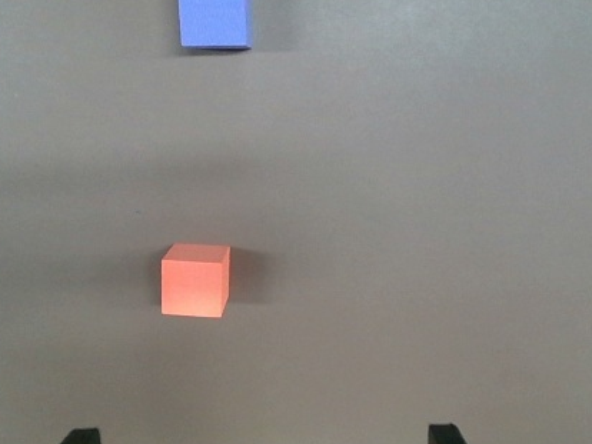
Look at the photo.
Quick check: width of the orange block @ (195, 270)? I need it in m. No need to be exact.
0.07 meters

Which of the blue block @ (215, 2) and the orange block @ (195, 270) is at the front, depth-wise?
the blue block

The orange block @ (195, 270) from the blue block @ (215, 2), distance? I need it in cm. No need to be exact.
25 centimeters

